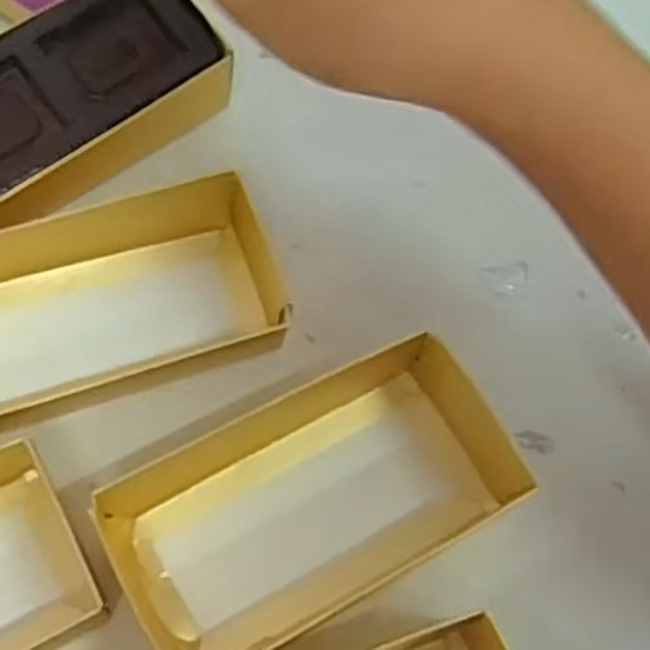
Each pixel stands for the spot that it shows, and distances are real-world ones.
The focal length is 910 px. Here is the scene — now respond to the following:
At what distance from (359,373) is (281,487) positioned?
0.04 metres

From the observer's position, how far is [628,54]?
0.772ft

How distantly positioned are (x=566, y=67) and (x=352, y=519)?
0.14 metres

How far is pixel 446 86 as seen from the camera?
0.22m

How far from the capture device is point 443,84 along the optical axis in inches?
8.72

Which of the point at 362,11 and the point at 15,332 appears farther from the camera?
the point at 15,332

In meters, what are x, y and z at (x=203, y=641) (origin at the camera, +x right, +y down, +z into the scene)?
(-0.037, 0.094, 0.271)

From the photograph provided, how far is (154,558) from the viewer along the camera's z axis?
0.28m

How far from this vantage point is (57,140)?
0.30 m

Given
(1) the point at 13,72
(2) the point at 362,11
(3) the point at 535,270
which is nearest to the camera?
(2) the point at 362,11

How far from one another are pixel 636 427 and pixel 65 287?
19.5 cm

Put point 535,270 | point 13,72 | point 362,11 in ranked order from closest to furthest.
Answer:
1. point 362,11
2. point 13,72
3. point 535,270

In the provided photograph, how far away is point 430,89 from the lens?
0.731ft

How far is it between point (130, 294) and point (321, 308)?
68mm

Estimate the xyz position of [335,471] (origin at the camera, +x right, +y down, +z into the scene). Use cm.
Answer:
(0.2, 4.7, 29.6)

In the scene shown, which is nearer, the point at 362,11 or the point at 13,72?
the point at 362,11

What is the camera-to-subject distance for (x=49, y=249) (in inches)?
12.33

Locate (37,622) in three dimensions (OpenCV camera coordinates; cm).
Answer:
(-8.7, 9.0, 26.8)

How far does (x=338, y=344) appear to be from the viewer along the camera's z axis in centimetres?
31.4

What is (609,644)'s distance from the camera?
289mm

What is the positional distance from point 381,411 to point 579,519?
0.07m

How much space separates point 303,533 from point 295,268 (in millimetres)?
96
